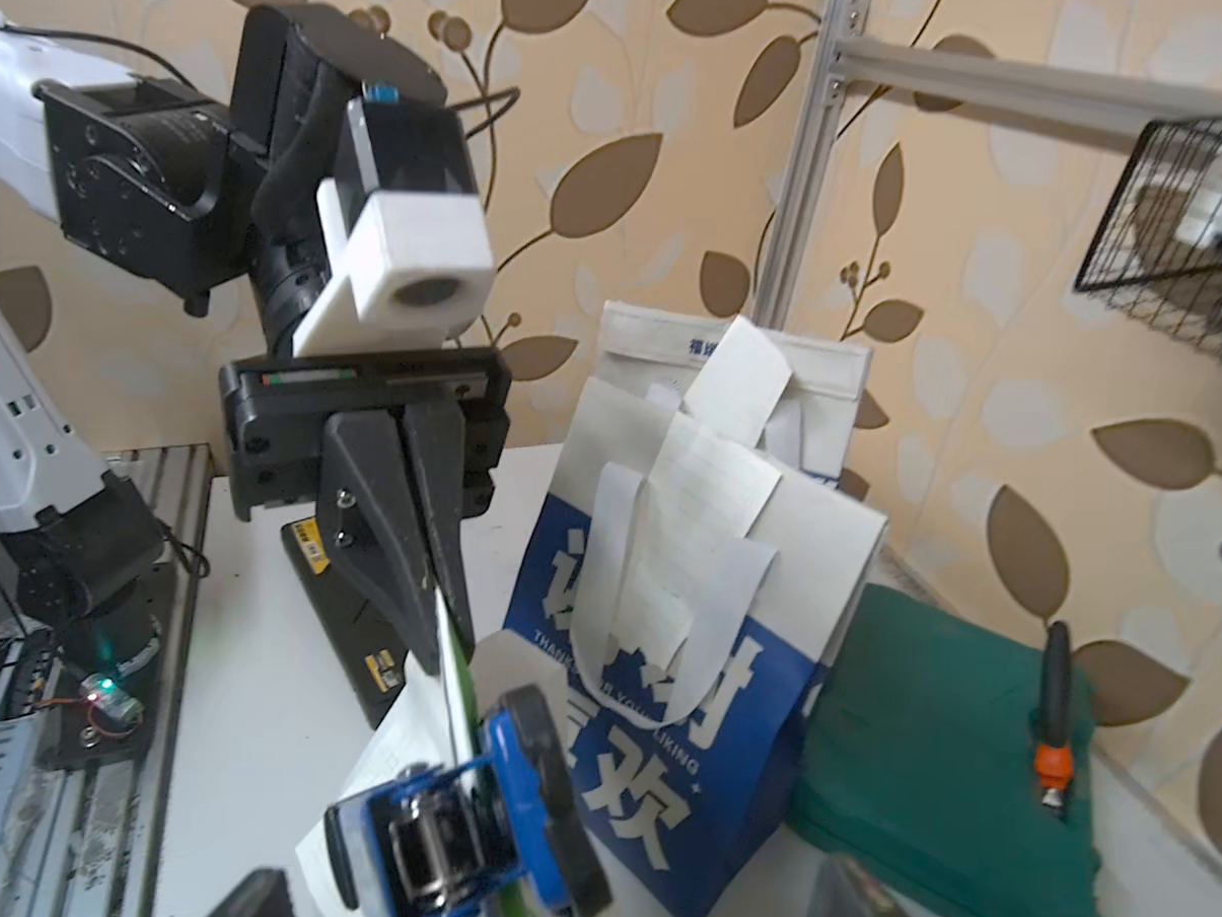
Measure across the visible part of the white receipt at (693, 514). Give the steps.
Physical size ≈ 13.4 cm
Edge pixels: (627, 648), (730, 440)
Apparent size = √((730 − 627)² + (648 − 440)²) = 232 px
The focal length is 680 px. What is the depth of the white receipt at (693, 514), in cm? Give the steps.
Distance = focal length × physical size / apparent size = 680 × 13.4 / 232 = 39.3 cm
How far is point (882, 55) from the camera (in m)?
0.699
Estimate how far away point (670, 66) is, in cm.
73.6
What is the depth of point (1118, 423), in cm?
54.2
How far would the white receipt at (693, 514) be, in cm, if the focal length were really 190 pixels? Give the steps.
Distance = focal length × physical size / apparent size = 190 × 13.4 / 232 = 11.0 cm
